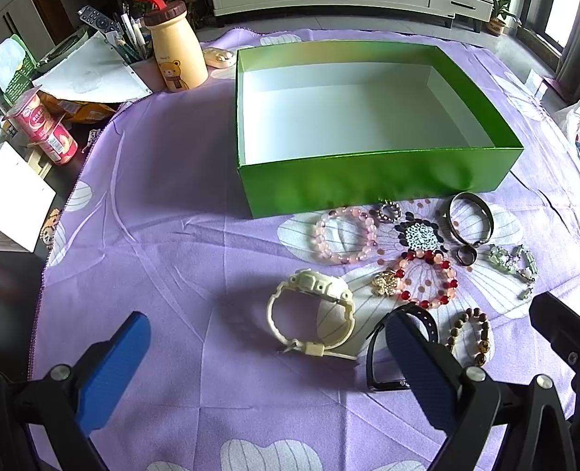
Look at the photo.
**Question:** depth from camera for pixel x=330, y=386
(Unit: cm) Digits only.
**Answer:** 19.4

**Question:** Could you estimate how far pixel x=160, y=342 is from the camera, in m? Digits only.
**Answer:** 0.211

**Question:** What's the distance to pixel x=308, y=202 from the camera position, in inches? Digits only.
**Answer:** 9.8

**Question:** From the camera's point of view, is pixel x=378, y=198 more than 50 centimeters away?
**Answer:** No.

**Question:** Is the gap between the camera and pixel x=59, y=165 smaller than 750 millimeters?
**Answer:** Yes.

